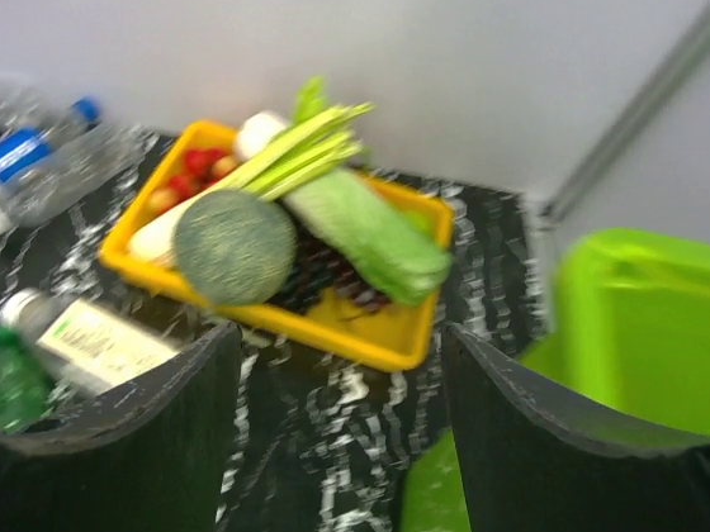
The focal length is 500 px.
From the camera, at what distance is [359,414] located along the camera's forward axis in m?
0.559

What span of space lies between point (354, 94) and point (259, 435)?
1.451 feet

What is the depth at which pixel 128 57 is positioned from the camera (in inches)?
24.74

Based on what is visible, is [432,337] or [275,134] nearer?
[275,134]

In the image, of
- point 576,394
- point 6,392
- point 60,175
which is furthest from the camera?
point 60,175

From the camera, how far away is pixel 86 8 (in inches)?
22.66

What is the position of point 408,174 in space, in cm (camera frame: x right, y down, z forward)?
(8.3, -14.3, 77.6)

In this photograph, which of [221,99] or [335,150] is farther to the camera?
[221,99]

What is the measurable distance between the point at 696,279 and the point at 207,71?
0.593 m

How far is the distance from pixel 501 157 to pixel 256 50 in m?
0.378

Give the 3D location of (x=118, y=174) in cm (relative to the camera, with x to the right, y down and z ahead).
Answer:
(-32.4, -12.6, 67.3)

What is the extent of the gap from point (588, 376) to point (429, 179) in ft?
1.991

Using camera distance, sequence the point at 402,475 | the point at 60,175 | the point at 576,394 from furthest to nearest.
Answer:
the point at 60,175
the point at 402,475
the point at 576,394

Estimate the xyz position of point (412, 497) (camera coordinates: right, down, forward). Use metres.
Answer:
(0.058, 0.231, 0.492)

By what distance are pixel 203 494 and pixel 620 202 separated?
2.298 ft

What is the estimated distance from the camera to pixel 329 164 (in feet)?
1.771

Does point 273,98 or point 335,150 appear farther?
point 273,98

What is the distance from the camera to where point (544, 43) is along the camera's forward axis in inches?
23.08

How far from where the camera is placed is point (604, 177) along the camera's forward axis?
712 mm

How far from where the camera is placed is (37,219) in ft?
1.917

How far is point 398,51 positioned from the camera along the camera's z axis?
0.604 meters

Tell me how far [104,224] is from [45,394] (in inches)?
9.06

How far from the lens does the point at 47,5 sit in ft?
1.886
